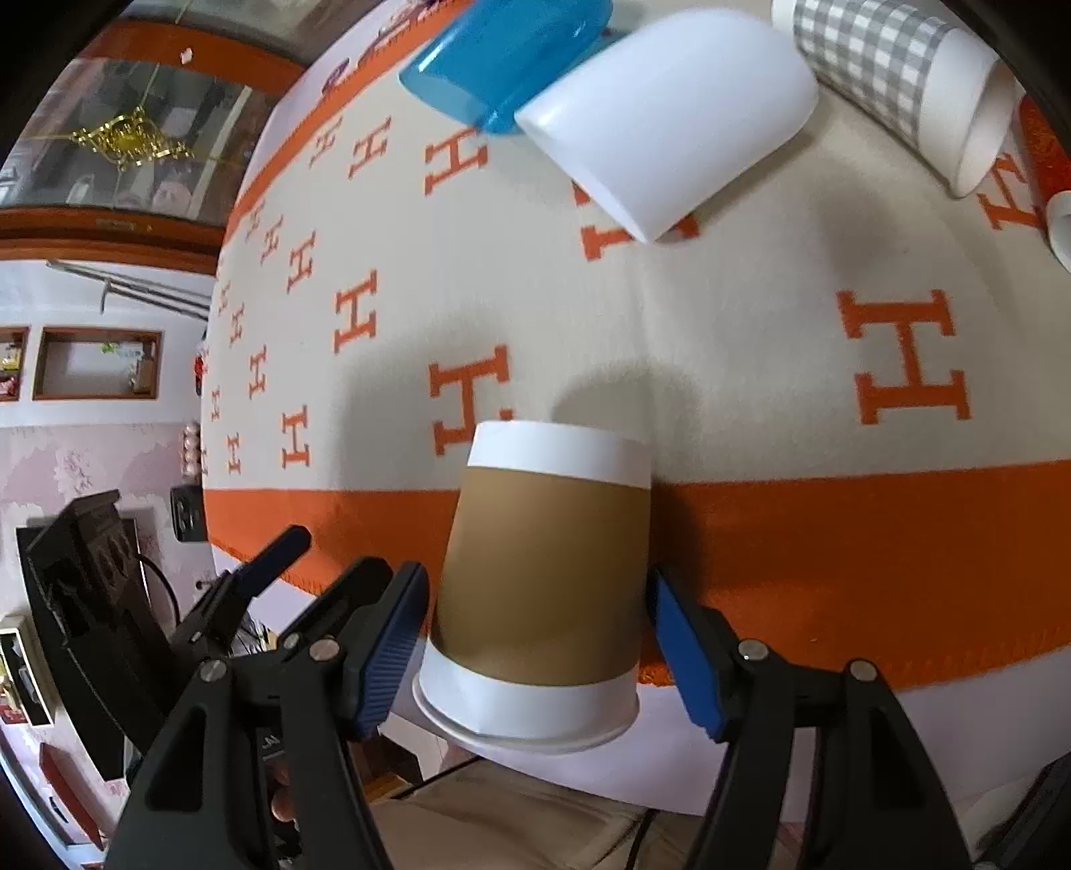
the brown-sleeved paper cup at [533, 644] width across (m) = 0.054
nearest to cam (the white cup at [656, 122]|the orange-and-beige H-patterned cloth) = white cup
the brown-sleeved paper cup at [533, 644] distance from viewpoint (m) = 0.090
